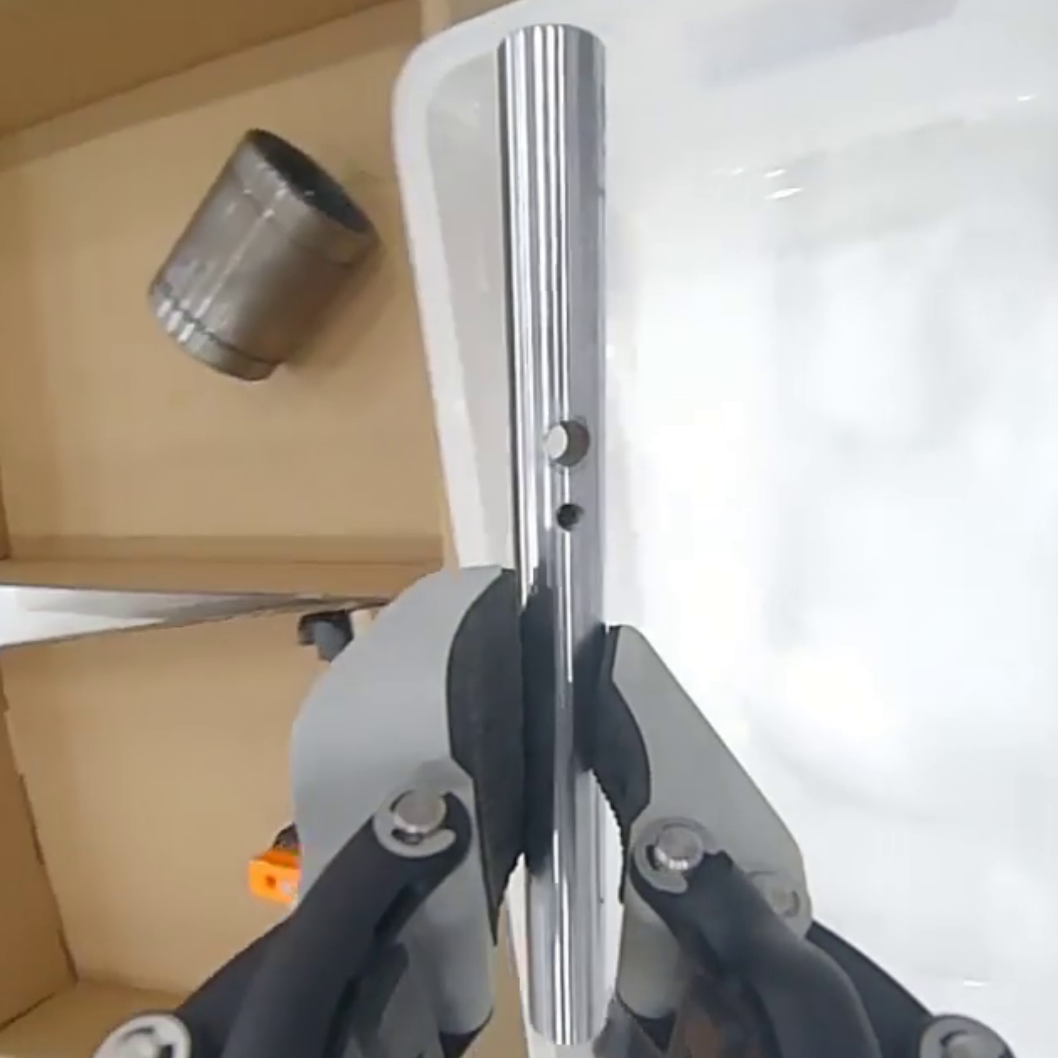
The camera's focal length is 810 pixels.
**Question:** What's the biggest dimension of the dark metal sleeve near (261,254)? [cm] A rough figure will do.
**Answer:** 8 centimetres

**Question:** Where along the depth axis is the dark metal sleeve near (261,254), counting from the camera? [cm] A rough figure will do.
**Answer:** 27 centimetres

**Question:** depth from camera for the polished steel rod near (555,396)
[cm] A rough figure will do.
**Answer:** 12 centimetres

